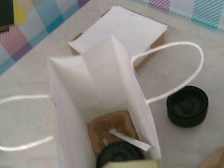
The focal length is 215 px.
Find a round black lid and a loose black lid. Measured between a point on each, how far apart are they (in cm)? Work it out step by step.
Round black lid: pixel (120, 154), depth: about 38.1 cm
Loose black lid: pixel (187, 106), depth: about 49.4 cm
Offset across the image: about 18.5 cm
Depth offset = 49.4 - 38.1 = 11.3 cm
Distance = sqrt(offset across the image^2 + depth offset^2) = sqrt(18.5^2 + 11.3^2) = 21.7 cm
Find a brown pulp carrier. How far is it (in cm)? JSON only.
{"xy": [113, 129], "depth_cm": 54.1}
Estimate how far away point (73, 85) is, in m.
0.390
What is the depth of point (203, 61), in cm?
59.2
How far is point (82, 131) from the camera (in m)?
0.437
